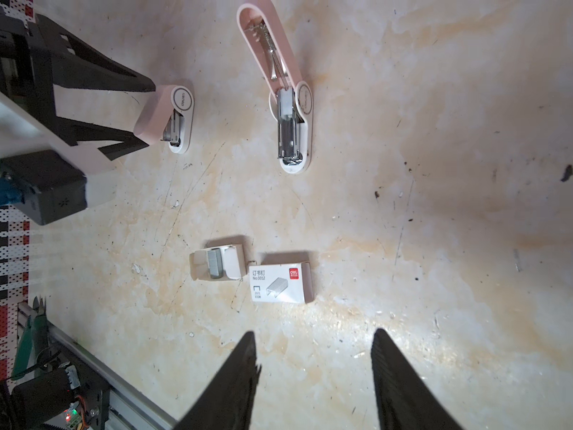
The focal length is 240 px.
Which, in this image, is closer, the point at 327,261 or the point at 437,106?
the point at 437,106

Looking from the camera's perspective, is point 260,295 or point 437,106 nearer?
point 437,106

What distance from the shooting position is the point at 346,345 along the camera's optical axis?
188mm

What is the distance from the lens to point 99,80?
211 mm

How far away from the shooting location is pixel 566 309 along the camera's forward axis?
117 millimetres

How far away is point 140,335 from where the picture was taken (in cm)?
35.1

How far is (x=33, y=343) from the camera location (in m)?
0.53

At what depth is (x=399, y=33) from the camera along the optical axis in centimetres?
16.1

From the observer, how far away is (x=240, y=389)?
0.07m

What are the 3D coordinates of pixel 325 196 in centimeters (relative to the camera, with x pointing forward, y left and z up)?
(19.6, -3.3, 1.4)

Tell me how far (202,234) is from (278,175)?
11.5cm

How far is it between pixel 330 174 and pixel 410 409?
15.6cm

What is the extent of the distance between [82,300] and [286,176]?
0.44 m

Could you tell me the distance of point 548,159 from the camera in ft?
0.39

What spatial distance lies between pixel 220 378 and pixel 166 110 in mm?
258

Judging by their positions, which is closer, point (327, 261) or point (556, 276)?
point (556, 276)

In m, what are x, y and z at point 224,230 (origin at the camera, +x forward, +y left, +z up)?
(0.260, 0.063, -0.015)
